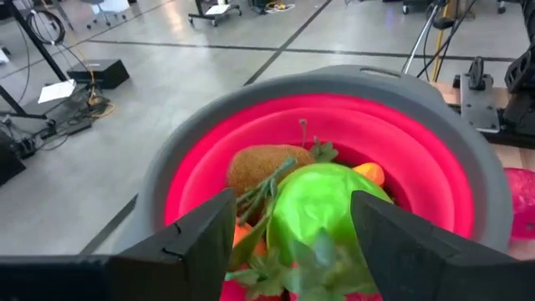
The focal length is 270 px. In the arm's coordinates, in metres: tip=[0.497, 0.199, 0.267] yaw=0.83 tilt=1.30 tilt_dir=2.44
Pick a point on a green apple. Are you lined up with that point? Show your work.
Green apple: pixel (325, 208)
Spot straight below the gripper: (300, 242)
Error right in the image: about 0.015 m
Error up in the image: about 0.015 m
Image right, in the arm's axes = (cos(yaw), sin(yaw)) = (cos(0.83), sin(0.83)) = (0.675, 0.738)
Image up, in the arm's axes = (-sin(yaw), cos(yaw)) = (-0.738, 0.675)
Move = error right * image right + error up * image up = 0.015 * (0.675, 0.738) + 0.015 * (-0.738, 0.675) = (-0.001, 0.021) m
Goal = tip + move = (0.497, 0.199) + (-0.001, 0.021) = (0.496, 0.220) m
Distance to move = sqrt((-0.001)^2 + 0.021^2) = 0.021 m
Lined up (within 0.02 m)? 0.021 >= 0.02, so no
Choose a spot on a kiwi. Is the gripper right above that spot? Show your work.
Kiwi: pixel (263, 167)
Spot straight below the gripper: (300, 242)
Error right in the image: about -0.020 m
Error up in the image: about 0.072 m
Image right, in the arm's axes = (cos(yaw), sin(yaw)) = (cos(0.83), sin(0.83)) = (0.675, 0.738)
Image up, in the arm's axes = (-sin(yaw), cos(yaw)) = (-0.738, 0.675)
Move = error right * image right + error up * image up = -0.020 * (0.675, 0.738) + 0.072 * (-0.738, 0.675) = (-0.067, 0.034) m
Goal = tip + move = (0.497, 0.199) + (-0.067, 0.034) = (0.430, 0.233) m
Distance to move = sqrt((-0.067)^2 + 0.034^2) = 0.075 m
Lined up (within 0.02 m)? 0.075 >= 0.02, so no
